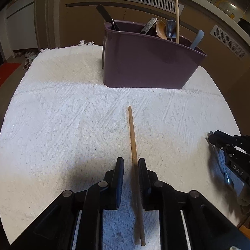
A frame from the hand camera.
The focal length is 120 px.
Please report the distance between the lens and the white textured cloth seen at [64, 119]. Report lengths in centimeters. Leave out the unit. 16.0
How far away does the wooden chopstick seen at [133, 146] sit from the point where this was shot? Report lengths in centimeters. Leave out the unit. 16.0
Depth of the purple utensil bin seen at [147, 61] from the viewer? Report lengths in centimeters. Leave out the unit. 16.4
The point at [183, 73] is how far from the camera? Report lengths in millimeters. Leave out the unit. 198
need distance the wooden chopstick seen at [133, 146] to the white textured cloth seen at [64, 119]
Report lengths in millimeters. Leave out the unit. 108
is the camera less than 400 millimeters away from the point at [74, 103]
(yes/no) yes
